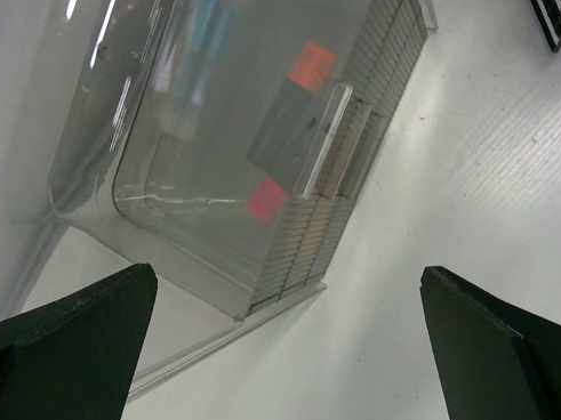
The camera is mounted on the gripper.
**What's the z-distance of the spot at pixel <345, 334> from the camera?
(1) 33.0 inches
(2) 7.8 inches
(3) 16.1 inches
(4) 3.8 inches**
3

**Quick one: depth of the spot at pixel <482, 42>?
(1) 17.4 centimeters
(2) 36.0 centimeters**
2

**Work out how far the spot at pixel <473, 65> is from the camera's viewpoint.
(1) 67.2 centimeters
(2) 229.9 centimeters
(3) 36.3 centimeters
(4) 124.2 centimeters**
3

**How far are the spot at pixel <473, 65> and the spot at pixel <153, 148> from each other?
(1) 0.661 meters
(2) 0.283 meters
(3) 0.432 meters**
2

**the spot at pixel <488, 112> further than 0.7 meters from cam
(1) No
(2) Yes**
1

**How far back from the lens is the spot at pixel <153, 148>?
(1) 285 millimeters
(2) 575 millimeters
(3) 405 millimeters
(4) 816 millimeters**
3

